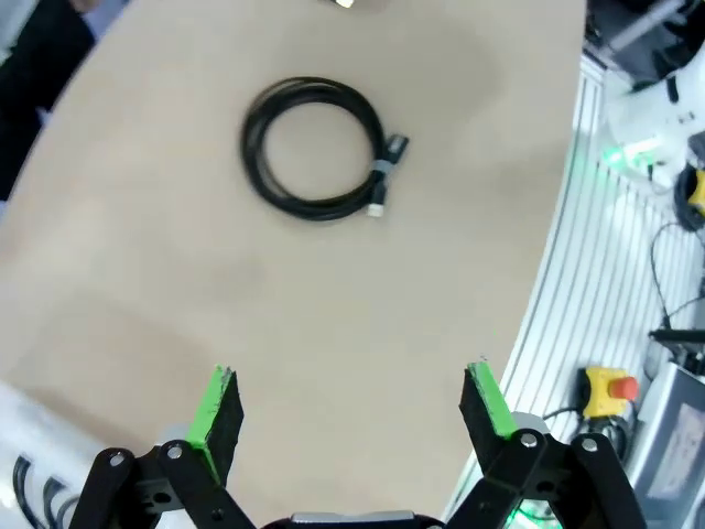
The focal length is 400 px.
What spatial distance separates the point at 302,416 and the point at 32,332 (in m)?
0.309

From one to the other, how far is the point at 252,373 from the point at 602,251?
60.5 centimetres

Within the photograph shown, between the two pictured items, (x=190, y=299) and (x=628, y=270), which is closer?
(x=190, y=299)

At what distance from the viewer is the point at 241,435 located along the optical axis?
1.183 feet

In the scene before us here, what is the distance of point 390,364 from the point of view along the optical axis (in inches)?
15.30

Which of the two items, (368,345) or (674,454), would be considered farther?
(674,454)

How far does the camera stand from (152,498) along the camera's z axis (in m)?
0.086

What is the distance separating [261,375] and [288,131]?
24.5cm

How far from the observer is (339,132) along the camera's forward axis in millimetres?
399

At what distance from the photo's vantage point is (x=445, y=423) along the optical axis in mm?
393

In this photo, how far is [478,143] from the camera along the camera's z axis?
424 mm

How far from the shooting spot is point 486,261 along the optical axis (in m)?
0.413

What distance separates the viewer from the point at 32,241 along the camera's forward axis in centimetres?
33.8

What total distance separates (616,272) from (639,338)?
0.144m

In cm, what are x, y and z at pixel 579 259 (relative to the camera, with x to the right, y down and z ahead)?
(38.7, -2.3, 60.1)

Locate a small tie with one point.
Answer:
(382, 166)

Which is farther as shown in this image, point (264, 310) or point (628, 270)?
point (628, 270)

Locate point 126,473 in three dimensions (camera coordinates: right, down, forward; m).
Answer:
(-0.057, 0.050, 0.081)
